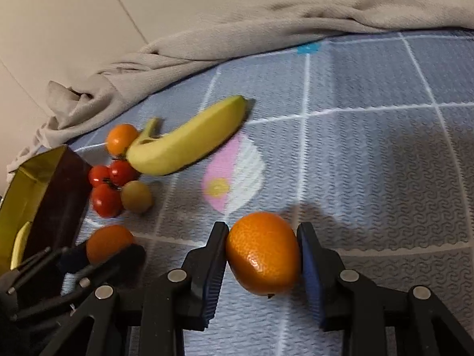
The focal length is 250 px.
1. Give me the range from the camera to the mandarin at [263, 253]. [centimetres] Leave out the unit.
9.7
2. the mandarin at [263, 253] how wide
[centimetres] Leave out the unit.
3.2
